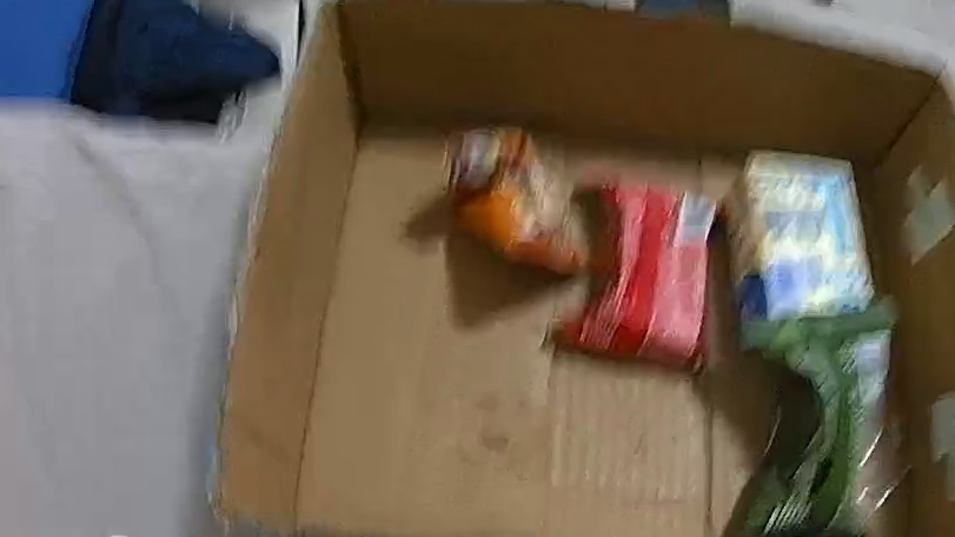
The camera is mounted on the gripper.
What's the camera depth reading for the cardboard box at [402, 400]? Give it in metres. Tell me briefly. About 0.288 metres from the camera.
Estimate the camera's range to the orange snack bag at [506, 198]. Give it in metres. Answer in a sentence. It's about 0.297 metres away.
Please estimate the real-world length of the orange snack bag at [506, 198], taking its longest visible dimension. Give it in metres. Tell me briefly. Estimated 0.075 metres.
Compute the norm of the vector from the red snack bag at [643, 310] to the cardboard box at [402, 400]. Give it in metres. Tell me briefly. About 0.104 metres apart.
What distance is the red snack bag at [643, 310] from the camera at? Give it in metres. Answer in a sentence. I'd estimate 0.287 metres.
